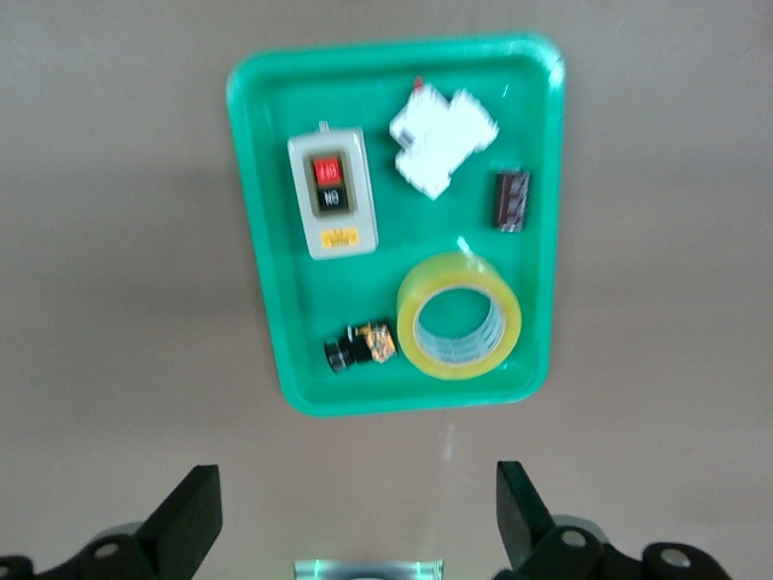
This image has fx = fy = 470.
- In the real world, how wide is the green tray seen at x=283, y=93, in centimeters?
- The green tray seen at x=283, y=93: about 26.3 centimeters.
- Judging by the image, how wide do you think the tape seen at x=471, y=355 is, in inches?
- Approximately 4.3 inches.
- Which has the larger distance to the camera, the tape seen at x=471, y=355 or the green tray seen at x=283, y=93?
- Looks like the tape.
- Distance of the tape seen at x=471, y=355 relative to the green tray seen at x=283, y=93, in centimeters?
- Somewhere around 28.4 centimeters.
